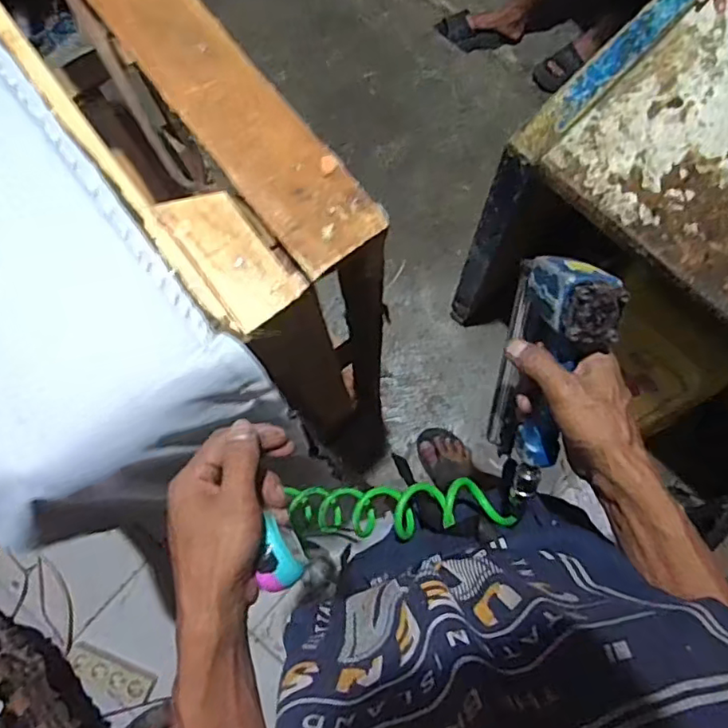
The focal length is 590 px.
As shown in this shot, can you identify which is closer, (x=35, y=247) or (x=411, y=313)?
(x=35, y=247)

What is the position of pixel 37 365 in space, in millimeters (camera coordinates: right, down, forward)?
(-248, 1, 468)

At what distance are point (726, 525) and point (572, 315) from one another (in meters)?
0.88

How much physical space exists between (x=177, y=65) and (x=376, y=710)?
52.5 centimetres

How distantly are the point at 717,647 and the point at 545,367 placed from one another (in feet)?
0.72

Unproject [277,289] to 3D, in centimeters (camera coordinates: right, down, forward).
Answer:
(-7.1, -6.2, 50.0)

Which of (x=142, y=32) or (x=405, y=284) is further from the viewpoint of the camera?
(x=405, y=284)

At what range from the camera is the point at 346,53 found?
1.58m

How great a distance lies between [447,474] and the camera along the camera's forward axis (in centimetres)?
128.1

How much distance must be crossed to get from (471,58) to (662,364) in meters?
1.00

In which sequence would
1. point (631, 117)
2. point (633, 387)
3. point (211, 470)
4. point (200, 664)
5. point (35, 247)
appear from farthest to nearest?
point (633, 387)
point (631, 117)
point (35, 247)
point (211, 470)
point (200, 664)

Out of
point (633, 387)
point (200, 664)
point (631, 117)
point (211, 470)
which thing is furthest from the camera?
point (633, 387)

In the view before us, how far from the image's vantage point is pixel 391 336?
4.855 feet

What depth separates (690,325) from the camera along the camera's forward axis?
0.96 metres

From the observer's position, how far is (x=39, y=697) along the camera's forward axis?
104.6cm

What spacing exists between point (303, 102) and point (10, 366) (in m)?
1.35

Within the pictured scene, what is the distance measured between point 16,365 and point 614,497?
45.9 cm

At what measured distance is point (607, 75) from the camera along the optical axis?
2.655 ft

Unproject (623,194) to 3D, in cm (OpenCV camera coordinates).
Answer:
(35.5, -23.1, 78.4)

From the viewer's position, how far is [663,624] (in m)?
0.27

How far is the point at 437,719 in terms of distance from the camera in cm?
26.2

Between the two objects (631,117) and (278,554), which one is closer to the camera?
(278,554)

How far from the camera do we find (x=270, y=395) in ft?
1.77
